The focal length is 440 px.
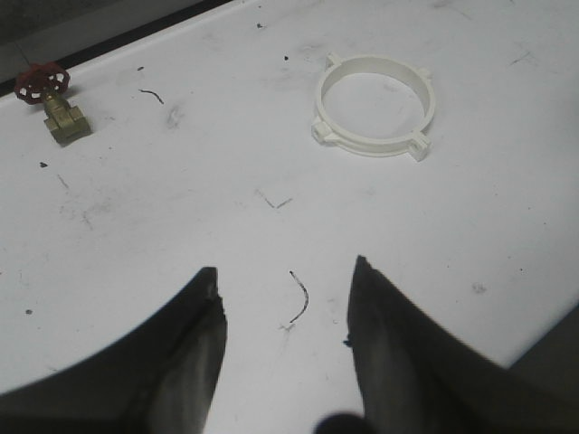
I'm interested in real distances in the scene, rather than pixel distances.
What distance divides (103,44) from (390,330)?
0.521 m

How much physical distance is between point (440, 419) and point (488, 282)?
32.1cm

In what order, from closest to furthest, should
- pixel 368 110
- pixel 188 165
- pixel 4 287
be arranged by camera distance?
1. pixel 4 287
2. pixel 188 165
3. pixel 368 110

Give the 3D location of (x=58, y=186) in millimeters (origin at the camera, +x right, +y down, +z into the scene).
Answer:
(-212, -9, 409)

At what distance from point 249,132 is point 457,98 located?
0.724 ft

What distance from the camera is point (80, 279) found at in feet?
1.184

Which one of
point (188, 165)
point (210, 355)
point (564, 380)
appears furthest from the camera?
point (188, 165)

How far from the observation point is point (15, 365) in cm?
32.5

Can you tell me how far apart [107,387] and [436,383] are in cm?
5.0

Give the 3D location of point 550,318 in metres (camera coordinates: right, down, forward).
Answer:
(0.199, 0.093, 0.342)

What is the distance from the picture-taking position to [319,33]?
0.524 m

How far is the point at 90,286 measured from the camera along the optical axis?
358 millimetres

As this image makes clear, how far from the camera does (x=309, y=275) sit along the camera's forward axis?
362 mm

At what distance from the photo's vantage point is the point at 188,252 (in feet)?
1.225

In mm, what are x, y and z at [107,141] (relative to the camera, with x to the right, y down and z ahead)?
(-179, -54, 437)

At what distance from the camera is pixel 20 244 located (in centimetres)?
37.8

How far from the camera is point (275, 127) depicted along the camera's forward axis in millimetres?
447

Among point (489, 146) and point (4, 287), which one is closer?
point (4, 287)

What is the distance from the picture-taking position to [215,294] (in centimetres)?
11.2

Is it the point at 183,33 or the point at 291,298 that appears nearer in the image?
the point at 291,298

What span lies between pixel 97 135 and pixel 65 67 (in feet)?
0.365

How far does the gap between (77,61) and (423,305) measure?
44.0 cm
